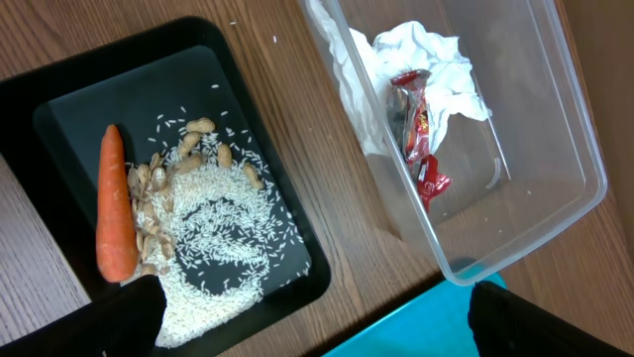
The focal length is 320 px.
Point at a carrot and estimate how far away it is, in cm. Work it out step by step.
Pixel: (117, 253)
Edges: (105, 132), (120, 280)
Size in the image = sqrt((120 - 105)^2 + (280 - 132)^2) = 149 px
True size ≈ 12.8 cm
Depth = focal length * true size / size in the image = 320 * 12.8 / 149 = 27.5 cm
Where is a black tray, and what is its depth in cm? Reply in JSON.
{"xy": [52, 163], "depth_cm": 27.7}
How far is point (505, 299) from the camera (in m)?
0.08
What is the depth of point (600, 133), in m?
0.43
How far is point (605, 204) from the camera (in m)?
0.43
